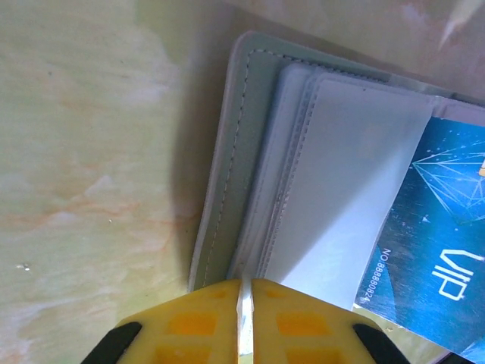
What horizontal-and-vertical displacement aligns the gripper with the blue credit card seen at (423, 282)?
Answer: right: 0.065 m, down: 0.012 m
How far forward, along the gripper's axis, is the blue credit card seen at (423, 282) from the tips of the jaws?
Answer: about 0.009 m
